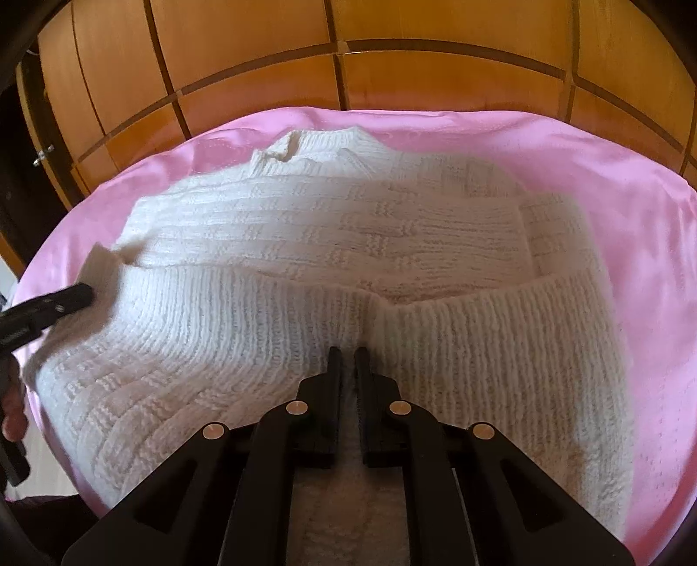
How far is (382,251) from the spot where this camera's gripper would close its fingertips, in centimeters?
6.2

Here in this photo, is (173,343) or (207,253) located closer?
(173,343)

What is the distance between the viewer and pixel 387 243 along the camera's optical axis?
0.486ft

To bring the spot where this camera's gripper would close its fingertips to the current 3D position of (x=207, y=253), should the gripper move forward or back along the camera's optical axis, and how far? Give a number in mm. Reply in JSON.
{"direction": "forward", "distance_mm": 32}

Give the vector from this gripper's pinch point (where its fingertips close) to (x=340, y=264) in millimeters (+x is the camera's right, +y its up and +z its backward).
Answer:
(-6, 51, -10)

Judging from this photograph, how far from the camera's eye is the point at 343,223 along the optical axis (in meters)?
0.157

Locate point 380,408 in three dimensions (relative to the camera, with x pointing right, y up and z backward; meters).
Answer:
(0.010, -0.037, -0.078)

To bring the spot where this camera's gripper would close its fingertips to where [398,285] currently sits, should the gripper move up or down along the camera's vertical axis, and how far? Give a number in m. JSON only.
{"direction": "up", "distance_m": 0.039}

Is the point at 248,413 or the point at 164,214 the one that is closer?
the point at 248,413

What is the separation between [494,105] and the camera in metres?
0.301

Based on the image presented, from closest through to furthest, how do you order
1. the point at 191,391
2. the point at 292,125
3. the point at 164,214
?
the point at 191,391, the point at 164,214, the point at 292,125

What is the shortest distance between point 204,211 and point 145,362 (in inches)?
5.16

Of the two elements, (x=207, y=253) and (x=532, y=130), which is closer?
(x=207, y=253)

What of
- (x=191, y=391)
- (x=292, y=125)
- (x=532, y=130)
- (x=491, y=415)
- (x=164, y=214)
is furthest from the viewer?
(x=292, y=125)

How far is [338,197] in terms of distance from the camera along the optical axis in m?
0.172

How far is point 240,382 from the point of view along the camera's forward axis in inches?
4.59

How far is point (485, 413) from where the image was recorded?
0.093 meters

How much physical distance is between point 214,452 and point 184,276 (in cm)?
11.9

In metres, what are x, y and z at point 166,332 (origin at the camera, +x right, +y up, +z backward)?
(-0.111, -0.025, -0.134)

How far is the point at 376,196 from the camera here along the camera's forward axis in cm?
17.1

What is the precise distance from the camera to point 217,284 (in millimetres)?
132

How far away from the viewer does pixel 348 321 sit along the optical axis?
0.119 m

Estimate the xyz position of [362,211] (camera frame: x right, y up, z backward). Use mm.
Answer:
(8, 49, -163)

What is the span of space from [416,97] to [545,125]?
204 millimetres

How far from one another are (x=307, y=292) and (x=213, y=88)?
0.521 metres

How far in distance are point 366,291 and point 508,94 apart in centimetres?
41.4

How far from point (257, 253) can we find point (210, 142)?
0.371 metres
